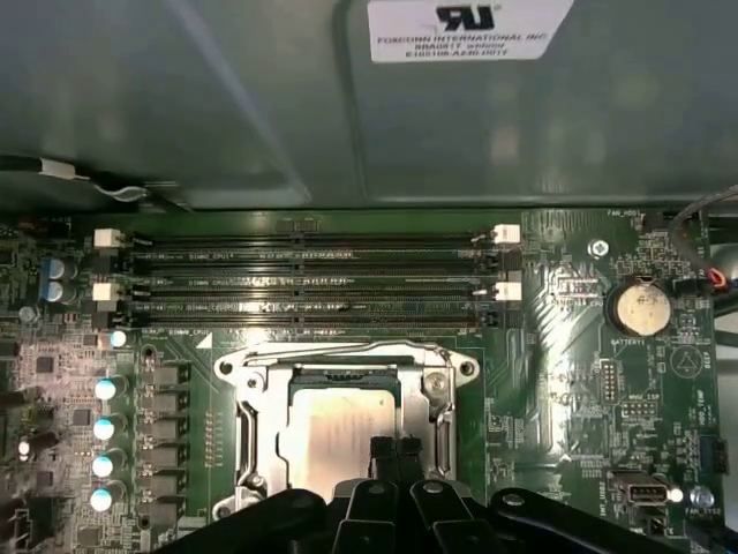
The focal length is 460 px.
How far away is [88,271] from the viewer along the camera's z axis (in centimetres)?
18.5

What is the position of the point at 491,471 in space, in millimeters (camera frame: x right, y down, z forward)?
(48, 72, 174)

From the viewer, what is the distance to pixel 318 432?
17.0cm

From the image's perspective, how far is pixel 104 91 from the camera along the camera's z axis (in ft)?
0.32

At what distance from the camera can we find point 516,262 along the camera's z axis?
0.16 meters

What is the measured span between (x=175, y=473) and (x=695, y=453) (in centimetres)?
19.9

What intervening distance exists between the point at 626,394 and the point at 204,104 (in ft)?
0.57

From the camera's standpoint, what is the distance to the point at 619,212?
0.18 metres

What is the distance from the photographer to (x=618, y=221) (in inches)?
7.04

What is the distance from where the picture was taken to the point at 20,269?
18.6 centimetres

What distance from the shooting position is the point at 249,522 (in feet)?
0.32

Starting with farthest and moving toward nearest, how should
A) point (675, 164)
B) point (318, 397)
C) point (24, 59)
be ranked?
point (318, 397) > point (675, 164) > point (24, 59)

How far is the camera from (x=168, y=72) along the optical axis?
3.46 inches

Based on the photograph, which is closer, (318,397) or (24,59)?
(24,59)

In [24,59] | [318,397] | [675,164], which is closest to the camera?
[24,59]

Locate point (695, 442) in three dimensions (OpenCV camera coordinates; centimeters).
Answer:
(12.6, 6.1, 17.2)

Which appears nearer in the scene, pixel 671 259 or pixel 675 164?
pixel 675 164

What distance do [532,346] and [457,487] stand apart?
3.08 inches

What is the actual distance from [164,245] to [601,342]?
17.6cm

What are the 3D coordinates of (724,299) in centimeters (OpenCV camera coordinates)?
(14.6, 0.7, 18.5)

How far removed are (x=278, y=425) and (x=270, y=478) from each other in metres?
0.02

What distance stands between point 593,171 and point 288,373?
126 mm
